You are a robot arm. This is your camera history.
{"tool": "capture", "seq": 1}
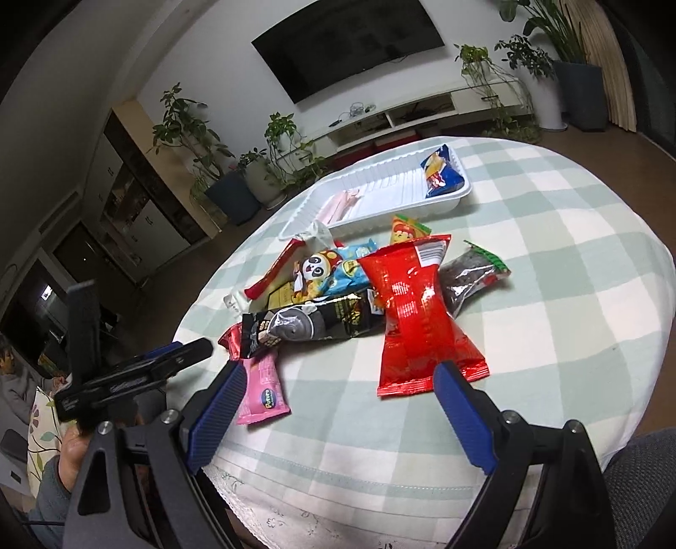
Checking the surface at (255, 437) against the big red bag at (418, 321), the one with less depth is the big red bag at (418, 321).
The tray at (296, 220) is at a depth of 42.1cm.
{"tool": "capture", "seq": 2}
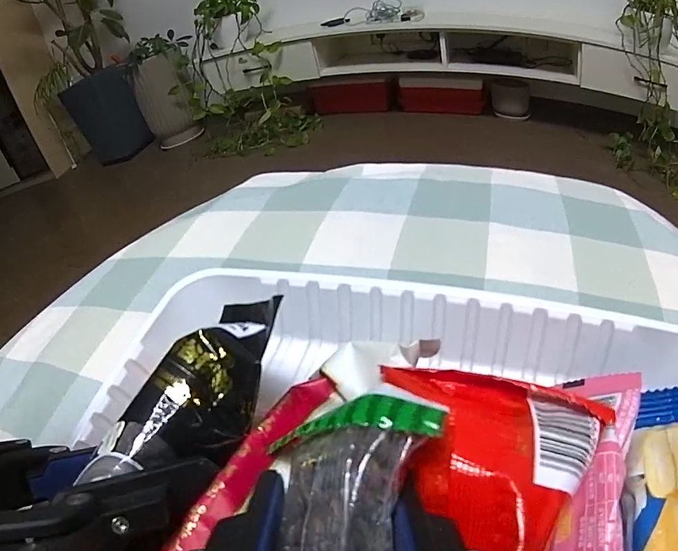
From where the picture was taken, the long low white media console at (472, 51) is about 156.4cm away.
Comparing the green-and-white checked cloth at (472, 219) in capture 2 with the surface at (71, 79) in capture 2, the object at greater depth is the surface at (71, 79) in capture 2.
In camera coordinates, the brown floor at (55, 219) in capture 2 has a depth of 185.2cm.
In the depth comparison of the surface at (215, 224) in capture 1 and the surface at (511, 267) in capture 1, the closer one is the surface at (511, 267) in capture 1.
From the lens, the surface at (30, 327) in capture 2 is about 29.5cm away.
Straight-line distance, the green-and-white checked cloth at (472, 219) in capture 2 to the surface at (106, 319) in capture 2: 26.9cm.
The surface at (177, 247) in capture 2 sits 32.8cm from the camera.
